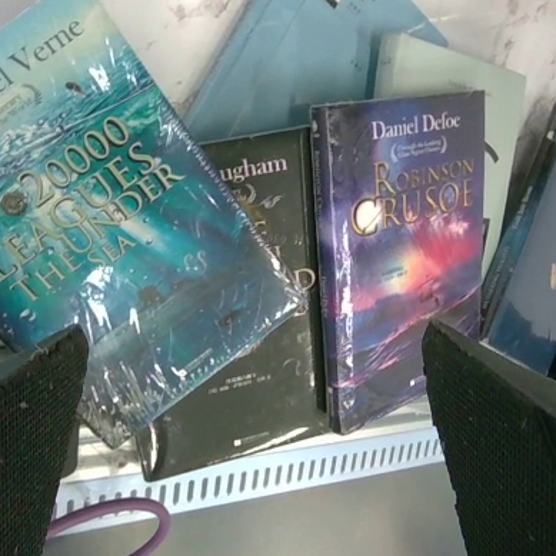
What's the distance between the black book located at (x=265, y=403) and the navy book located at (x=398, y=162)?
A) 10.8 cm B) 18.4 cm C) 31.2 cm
B
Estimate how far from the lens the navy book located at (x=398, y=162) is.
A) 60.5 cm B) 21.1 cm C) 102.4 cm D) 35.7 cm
D
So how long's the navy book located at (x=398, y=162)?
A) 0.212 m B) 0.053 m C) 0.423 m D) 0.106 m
A
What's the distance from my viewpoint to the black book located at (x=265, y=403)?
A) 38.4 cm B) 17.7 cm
A
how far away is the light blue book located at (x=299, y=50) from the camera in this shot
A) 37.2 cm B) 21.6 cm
A
